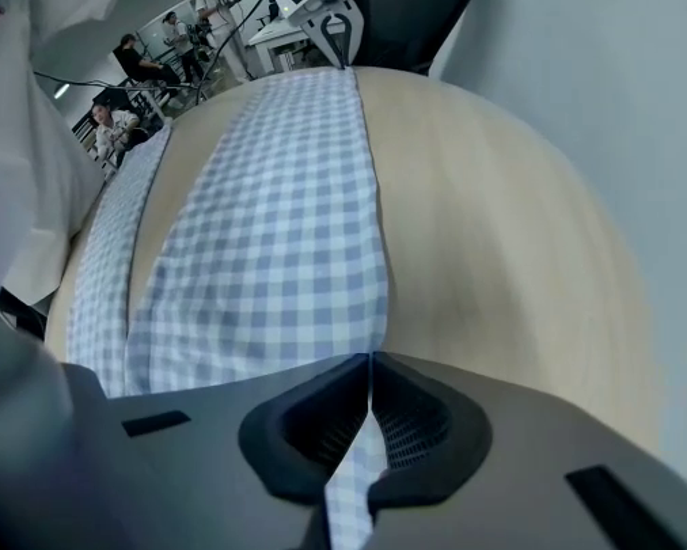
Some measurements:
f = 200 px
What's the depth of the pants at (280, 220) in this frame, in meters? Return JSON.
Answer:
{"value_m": 0.171}
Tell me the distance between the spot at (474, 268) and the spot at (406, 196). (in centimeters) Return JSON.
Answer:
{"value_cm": 8.0}
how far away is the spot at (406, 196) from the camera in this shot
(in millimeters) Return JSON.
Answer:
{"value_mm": 158}
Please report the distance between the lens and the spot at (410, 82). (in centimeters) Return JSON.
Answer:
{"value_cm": 22.8}
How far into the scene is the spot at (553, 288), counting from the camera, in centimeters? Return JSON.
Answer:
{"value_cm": 11.1}
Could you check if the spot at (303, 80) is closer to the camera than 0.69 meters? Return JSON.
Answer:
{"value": true}
